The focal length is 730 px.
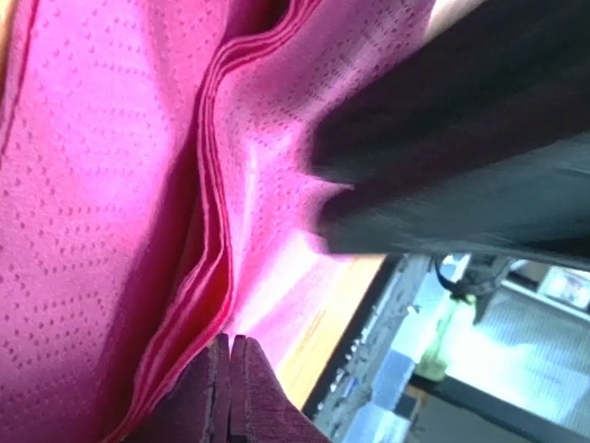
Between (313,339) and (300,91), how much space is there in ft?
0.53

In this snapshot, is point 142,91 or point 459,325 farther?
point 459,325

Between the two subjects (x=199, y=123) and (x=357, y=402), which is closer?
(x=199, y=123)

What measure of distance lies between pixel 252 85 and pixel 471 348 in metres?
4.42

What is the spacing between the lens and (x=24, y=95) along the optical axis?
0.07 metres

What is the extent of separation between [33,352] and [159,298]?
26 millimetres

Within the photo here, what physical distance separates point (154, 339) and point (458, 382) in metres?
4.27

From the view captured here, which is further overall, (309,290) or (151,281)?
(309,290)

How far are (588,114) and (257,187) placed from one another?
53 millimetres

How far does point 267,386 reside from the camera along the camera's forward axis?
11.1cm

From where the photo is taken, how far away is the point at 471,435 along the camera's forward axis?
3.94 meters

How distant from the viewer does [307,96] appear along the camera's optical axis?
0.12m

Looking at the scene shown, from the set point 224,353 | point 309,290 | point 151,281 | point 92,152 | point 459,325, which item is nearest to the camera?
point 92,152

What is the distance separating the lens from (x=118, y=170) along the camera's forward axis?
3.44 inches

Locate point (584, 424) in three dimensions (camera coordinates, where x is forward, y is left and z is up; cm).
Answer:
(407.6, -157.6, -111.3)

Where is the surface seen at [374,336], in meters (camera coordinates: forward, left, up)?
(0.412, -0.044, -0.065)

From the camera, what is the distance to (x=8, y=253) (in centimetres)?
7.5

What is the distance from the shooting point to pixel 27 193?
0.243 feet

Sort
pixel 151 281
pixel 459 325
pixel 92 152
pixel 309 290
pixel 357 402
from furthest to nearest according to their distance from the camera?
pixel 459 325 → pixel 357 402 → pixel 309 290 → pixel 151 281 → pixel 92 152

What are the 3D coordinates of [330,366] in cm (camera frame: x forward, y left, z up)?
(34.0, -1.6, -6.8)

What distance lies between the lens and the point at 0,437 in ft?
0.28

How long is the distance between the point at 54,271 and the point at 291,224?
62 mm

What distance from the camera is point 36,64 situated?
0.224ft
